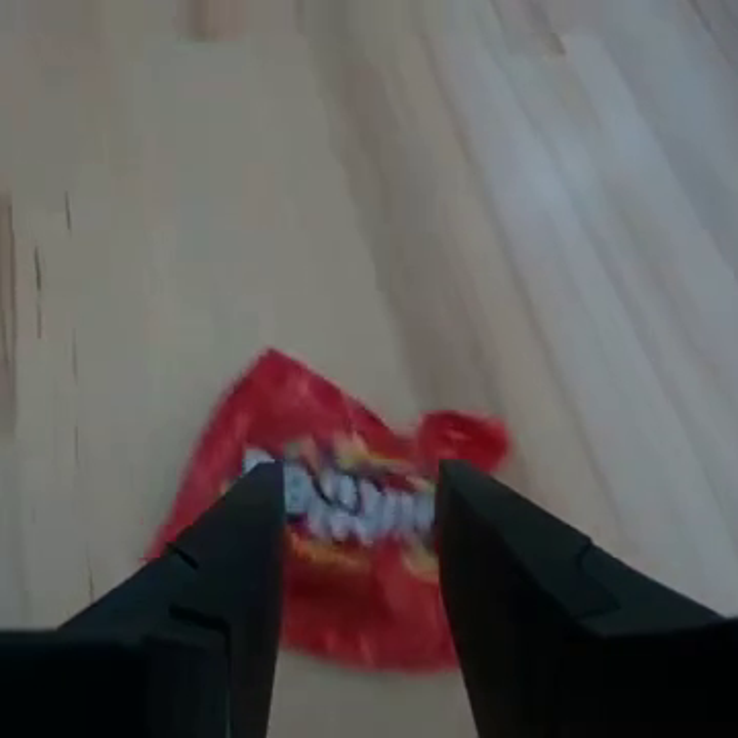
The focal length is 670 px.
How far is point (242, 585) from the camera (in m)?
0.07
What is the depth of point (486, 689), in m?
0.08
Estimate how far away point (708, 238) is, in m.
0.25
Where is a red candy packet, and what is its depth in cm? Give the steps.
Position in the image: (363, 603)
Opposite edges: (291, 646), (366, 410)
Size in the image = √((366 − 291)² + (646 − 410)²) = 248 px
Real size ≈ 6.1 cm
Distance from the camera = focal length × real size ÷ size in the image = 670 × 6.1 ÷ 248 = 16.5 cm
